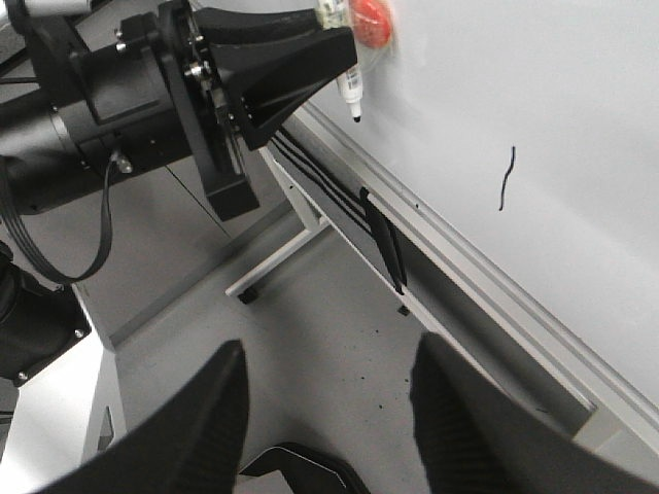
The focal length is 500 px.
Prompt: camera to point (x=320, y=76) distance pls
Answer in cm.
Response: 25.4 cm

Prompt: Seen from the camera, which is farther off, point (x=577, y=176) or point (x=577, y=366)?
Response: point (x=577, y=366)

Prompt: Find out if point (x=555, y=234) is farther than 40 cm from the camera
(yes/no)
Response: no

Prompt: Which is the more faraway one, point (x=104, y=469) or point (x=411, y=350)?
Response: point (x=411, y=350)

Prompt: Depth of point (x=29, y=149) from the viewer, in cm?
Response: 23.0 cm

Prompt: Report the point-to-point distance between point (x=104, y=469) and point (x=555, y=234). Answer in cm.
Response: 24.4 cm

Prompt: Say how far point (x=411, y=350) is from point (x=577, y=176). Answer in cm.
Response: 104.8 cm

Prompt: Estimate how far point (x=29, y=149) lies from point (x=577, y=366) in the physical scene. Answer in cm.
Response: 36.0 cm

